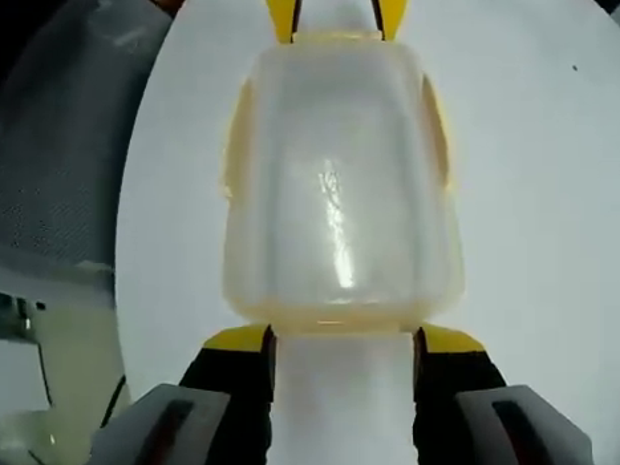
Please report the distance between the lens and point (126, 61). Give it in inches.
About 10.9 in.
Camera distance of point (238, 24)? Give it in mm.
Approximately 286 mm.
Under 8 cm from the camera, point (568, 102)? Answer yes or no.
No
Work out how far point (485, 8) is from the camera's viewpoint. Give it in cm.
Close to 25.8 cm.
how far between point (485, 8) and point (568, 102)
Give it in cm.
Straight line: 20.0 cm.
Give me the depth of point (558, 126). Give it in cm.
The camera is 19.6 cm from point (558, 126).
